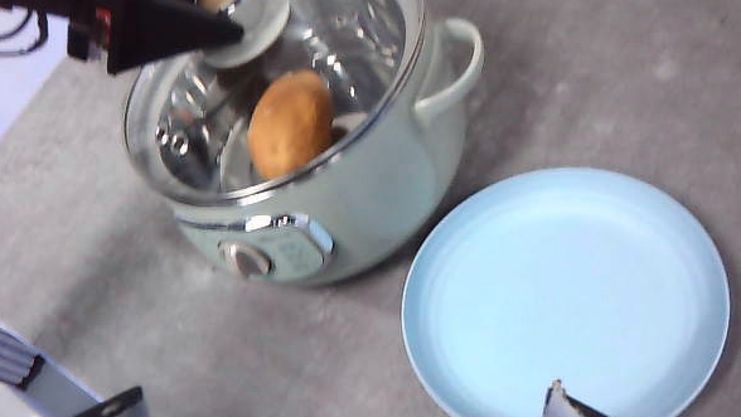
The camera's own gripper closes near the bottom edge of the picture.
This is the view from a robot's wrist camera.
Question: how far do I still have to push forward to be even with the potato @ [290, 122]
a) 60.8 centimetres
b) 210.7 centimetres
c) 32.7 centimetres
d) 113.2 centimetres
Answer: c) 32.7 centimetres

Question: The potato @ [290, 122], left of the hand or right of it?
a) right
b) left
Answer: b) left

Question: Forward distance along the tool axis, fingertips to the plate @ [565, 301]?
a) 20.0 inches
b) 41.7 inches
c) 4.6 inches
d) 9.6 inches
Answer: d) 9.6 inches

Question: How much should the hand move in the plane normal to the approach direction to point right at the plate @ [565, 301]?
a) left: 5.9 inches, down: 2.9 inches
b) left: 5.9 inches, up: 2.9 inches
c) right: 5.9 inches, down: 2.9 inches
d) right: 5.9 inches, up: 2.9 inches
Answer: c) right: 5.9 inches, down: 2.9 inches

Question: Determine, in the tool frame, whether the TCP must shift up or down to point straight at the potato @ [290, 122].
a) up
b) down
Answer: a) up

